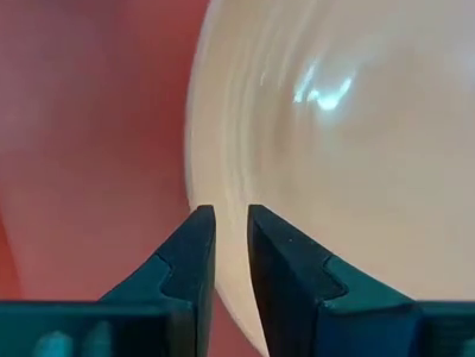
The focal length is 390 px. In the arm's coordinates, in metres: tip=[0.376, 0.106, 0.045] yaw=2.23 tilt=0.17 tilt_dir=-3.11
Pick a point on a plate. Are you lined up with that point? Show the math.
Plate: at (382, 112)
Spot straight below the gripper: (216, 184)
Gap right in the image ≈ 0.069 m
Gap up in the image ≈ 0.026 m
Image right, in the arm's axes = (cos(yaw), sin(yaw)) = (cos(2.23), sin(2.23)) = (-0.612, 0.790)
Image up, in the arm's axes = (-sin(yaw), cos(yaw)) = (-0.790, -0.612)
Move = gap right * image right + gap up * image up = 0.069 * (-0.612, 0.790) + 0.026 * (-0.790, -0.612) = (-0.063, 0.039) m
New position = tip + move = (0.376, 0.106) + (-0.063, 0.039) = (0.313, 0.145) m
Length of the move = sqrt((-0.063)^2 + 0.039^2) = 0.074 m
Lined up (within 0.02 m)? 0.074 >= 0.02, so no
